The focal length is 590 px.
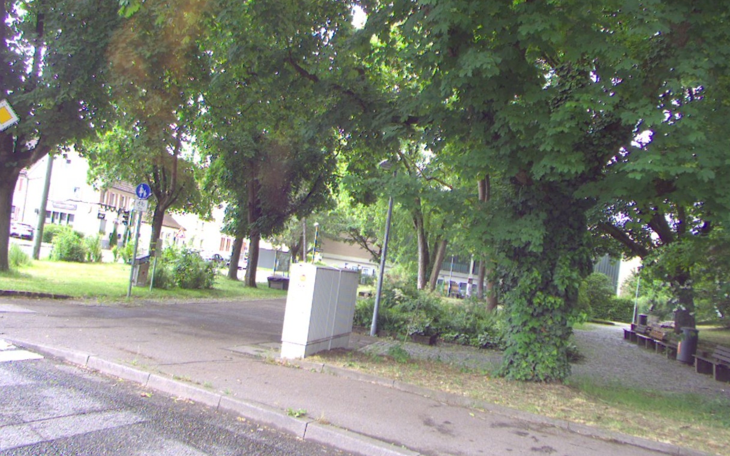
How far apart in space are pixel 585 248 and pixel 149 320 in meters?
8.01

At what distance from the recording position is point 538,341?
338 inches

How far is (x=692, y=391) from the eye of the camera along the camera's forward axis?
11.8 m

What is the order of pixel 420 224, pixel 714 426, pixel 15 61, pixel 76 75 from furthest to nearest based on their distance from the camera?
pixel 420 224 > pixel 15 61 > pixel 76 75 > pixel 714 426

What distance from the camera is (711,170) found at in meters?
5.93

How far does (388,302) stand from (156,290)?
7.15 metres

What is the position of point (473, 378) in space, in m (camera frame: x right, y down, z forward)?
(1.56, 2.09, 8.52)

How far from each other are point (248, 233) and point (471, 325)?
48.3 ft

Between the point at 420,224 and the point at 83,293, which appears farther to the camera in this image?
the point at 420,224

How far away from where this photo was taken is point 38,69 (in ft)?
46.1

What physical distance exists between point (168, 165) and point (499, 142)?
26.7 metres

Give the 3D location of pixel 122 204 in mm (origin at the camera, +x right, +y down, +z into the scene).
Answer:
(-26086, -2342, 62735)

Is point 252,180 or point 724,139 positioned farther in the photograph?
point 252,180

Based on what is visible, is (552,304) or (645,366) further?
(645,366)

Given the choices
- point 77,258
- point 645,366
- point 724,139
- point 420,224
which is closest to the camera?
point 724,139

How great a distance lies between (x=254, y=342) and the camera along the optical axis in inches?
404

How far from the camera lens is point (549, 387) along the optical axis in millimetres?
8296

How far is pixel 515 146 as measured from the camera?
7.00 metres

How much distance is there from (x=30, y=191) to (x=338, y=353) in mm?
58996

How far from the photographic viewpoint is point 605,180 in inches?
330

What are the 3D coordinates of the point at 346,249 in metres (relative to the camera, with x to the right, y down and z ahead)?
(-2.34, 2.63, 72.46)

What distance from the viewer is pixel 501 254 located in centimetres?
899

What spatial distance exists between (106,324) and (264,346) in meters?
2.75
